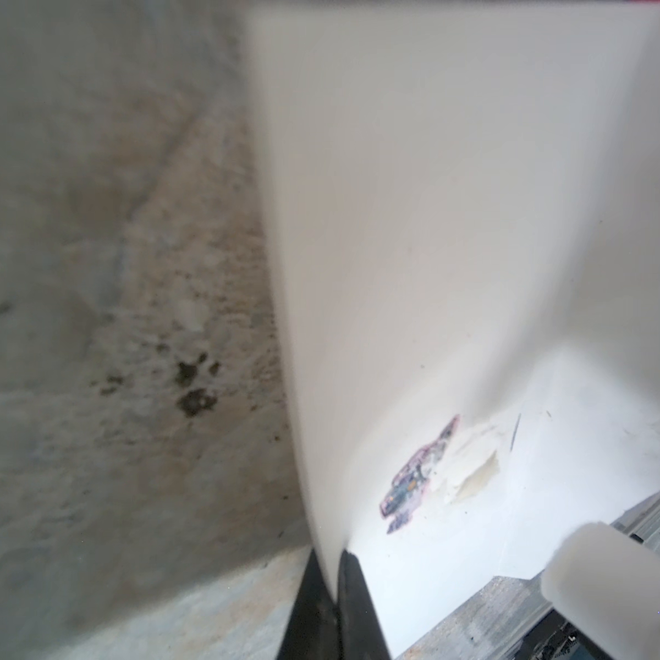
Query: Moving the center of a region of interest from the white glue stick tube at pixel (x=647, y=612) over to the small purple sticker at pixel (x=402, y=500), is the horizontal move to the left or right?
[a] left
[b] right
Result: [a]
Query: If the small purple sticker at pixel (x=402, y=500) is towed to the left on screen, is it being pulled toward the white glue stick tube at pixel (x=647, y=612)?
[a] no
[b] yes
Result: [a]
